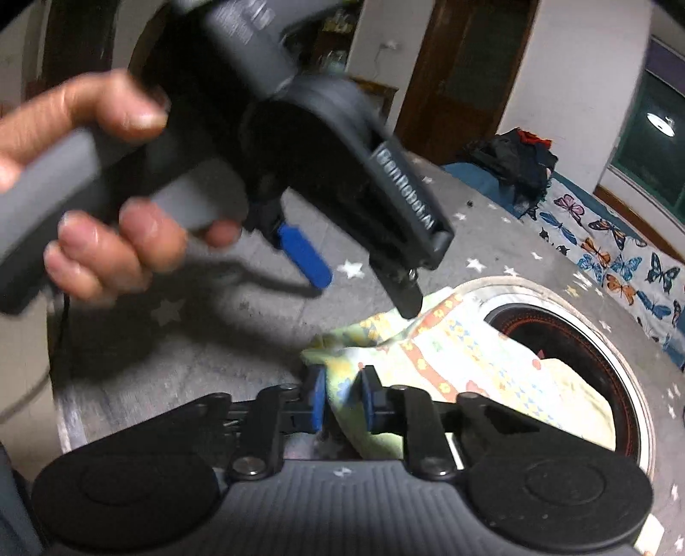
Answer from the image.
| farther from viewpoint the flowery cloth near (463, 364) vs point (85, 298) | flowery cloth near (463, 364) |
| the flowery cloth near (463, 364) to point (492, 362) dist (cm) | 2.8 |
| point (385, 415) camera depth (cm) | 9.2 |
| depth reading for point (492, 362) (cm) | 20.2 |
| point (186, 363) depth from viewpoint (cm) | 16.9 |
